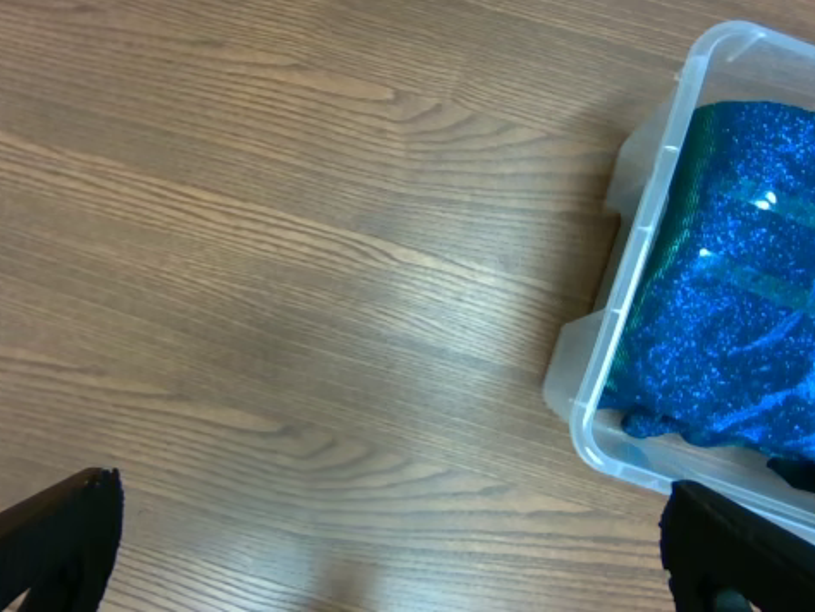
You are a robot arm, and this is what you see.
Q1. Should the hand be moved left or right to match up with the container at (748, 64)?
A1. right

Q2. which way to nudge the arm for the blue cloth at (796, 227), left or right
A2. right

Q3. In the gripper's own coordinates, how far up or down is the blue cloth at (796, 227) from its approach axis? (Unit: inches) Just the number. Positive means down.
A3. 1.2

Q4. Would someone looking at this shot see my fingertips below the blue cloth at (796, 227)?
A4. yes

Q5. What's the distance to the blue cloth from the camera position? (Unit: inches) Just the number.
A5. 12.8

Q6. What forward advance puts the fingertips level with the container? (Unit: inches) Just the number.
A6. 11.7

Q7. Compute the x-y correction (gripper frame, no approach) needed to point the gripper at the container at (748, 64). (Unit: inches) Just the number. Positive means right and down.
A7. (8.6, -2.2)

